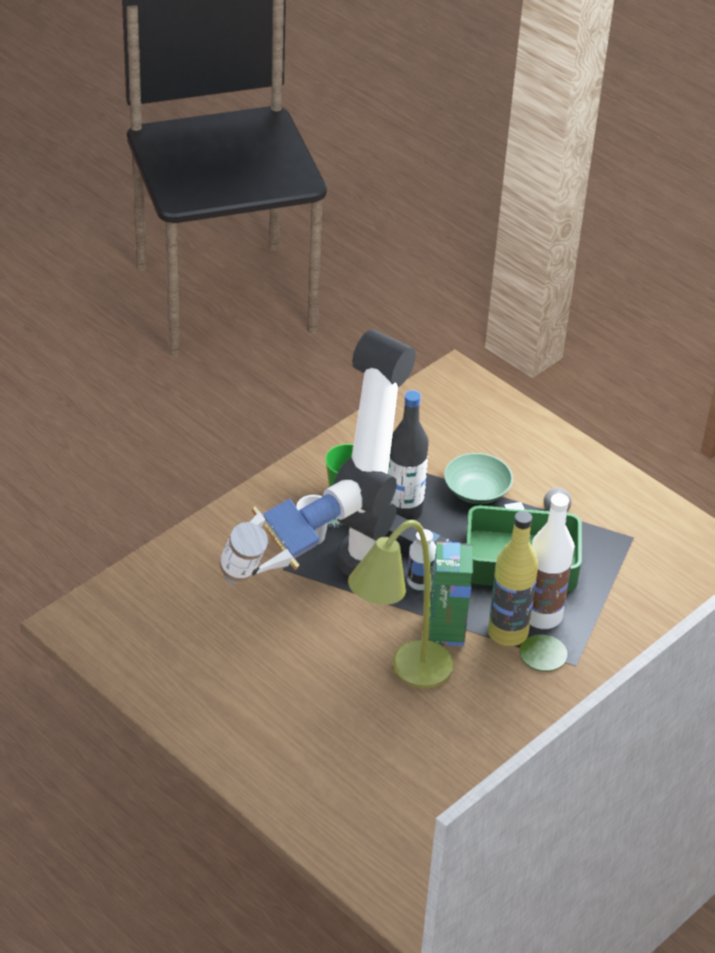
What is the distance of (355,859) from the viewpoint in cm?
348.3

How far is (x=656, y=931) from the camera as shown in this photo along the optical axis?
4.088 metres

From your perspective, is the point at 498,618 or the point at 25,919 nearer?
the point at 498,618

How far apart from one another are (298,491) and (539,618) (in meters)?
0.580

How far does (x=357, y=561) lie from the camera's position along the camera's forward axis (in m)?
3.946

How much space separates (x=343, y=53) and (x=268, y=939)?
332.5 cm

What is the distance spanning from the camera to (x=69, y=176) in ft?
19.683

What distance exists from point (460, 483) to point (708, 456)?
4.130 feet

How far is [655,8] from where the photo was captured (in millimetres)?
6832

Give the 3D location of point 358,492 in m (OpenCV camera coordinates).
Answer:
(0.002, 0.028, 3.601)

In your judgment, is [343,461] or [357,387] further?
[357,387]

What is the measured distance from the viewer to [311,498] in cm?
400.7

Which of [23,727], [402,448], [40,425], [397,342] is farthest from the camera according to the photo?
[40,425]

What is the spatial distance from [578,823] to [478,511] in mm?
794

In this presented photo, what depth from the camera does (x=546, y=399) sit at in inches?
211.18

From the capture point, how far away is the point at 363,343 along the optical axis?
143.54 inches

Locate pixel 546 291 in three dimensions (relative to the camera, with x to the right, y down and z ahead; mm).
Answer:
(479, -469, 5231)
